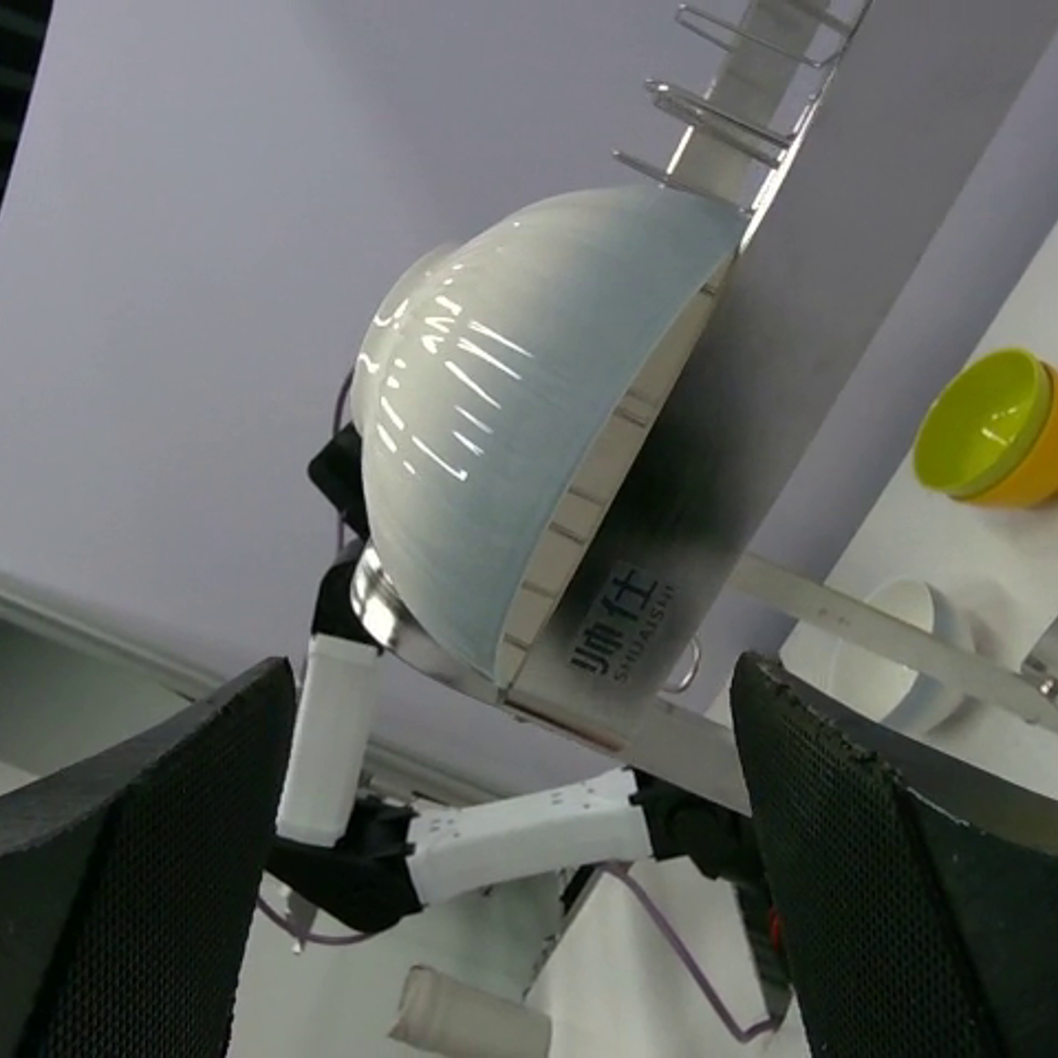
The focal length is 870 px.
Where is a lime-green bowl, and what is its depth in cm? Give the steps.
Pixel: (986, 417)
Opposite edges: (939, 490), (1030, 352)
Size in the image = √((1030 - 939)² + (490 - 352)²) = 165 px
Real size ≈ 11.1 cm
Depth = focal length · real size / size in the image = 870 · 11.1 / 165 = 58.5 cm
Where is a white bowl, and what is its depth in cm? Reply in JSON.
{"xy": [527, 351], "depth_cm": 14.8}
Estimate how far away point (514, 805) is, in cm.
71.6
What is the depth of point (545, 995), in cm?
116.3
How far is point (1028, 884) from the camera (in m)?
0.06
